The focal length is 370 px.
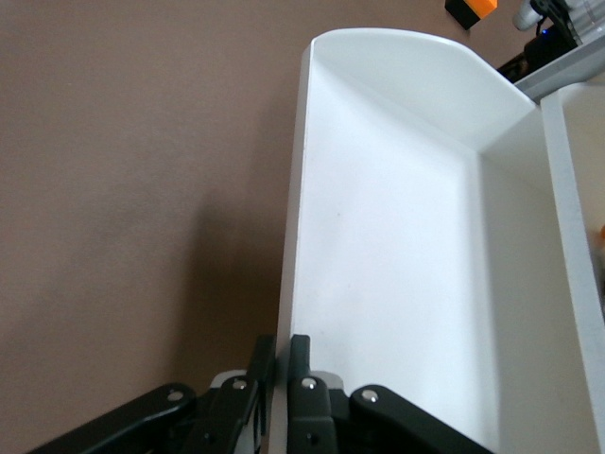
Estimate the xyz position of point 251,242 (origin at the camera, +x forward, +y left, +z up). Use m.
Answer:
(0.338, 0.049, -0.011)

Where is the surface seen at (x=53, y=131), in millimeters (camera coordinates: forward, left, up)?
(272, 189, 74)

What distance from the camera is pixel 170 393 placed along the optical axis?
112 mm

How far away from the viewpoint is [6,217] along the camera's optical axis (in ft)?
0.796

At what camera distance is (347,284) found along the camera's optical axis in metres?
0.216

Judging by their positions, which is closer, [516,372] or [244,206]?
[516,372]

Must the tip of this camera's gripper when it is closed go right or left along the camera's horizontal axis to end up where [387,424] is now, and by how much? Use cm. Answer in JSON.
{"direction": "right", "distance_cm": 3.3}

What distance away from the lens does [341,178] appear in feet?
0.776

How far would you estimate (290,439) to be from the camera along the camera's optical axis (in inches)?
3.47

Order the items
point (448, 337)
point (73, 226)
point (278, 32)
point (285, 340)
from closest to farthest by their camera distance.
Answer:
1. point (285, 340)
2. point (448, 337)
3. point (73, 226)
4. point (278, 32)

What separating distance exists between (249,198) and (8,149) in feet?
0.600

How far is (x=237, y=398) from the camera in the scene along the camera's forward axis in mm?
112

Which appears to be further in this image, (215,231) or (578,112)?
(215,231)

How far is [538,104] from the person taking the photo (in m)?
0.279

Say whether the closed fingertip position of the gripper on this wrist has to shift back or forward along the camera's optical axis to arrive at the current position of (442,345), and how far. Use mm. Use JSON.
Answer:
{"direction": "forward", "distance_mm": 73}

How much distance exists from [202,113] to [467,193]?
24.8 centimetres

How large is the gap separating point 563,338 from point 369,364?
16.0cm

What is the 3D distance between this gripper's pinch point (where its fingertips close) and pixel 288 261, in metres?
0.049

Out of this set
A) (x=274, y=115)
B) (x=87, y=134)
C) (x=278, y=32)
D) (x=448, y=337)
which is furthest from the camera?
(x=278, y=32)

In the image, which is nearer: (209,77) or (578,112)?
(578,112)

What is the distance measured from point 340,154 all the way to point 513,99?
0.139 meters

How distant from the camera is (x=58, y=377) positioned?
0.771 ft

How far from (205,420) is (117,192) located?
239mm

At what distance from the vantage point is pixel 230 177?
1.130 feet

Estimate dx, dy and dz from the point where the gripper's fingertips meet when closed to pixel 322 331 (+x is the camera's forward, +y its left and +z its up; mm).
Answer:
(33, -20, 8)

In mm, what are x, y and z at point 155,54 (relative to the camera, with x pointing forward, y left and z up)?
(336, 139, 163)

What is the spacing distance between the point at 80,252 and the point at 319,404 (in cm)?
22.7
